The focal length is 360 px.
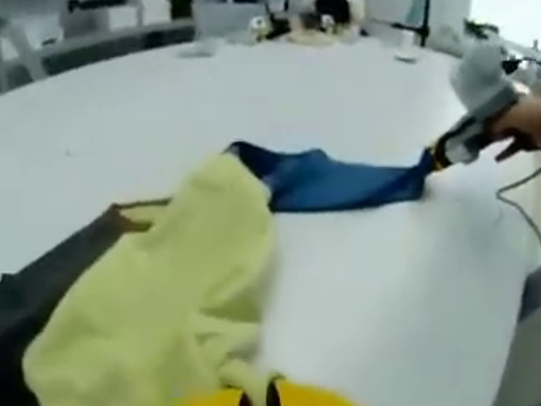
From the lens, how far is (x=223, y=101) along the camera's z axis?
0.675 m

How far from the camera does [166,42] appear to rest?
9.112 feet

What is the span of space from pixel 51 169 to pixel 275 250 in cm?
34.3

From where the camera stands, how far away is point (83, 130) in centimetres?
54.7

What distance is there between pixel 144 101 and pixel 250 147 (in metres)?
0.351

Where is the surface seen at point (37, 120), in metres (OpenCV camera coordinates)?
(-0.460, -0.172, 0.594)

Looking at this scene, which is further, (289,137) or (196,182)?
(289,137)

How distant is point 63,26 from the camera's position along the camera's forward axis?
2.137m

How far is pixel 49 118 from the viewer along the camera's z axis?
23.54 inches

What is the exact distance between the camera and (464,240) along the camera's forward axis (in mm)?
368

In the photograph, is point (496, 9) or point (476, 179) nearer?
point (476, 179)

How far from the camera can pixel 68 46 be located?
5.833ft

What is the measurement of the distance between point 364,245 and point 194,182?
179 millimetres

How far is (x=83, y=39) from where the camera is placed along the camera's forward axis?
6.053 feet

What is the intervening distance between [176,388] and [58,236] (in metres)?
0.227

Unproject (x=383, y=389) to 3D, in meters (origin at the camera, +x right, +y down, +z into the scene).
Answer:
(0.082, 0.131, 0.221)

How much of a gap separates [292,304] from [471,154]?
281 millimetres

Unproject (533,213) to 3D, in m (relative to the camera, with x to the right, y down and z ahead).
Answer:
(0.398, 0.009, 0.434)

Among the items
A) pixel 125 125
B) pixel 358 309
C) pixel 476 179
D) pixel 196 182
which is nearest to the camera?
pixel 358 309

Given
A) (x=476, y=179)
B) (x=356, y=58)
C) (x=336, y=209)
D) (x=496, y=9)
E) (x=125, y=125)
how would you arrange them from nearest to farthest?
(x=336, y=209), (x=476, y=179), (x=125, y=125), (x=356, y=58), (x=496, y=9)

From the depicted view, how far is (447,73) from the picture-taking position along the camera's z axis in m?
1.211

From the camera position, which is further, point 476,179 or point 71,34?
point 71,34

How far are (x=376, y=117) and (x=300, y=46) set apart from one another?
0.765 m
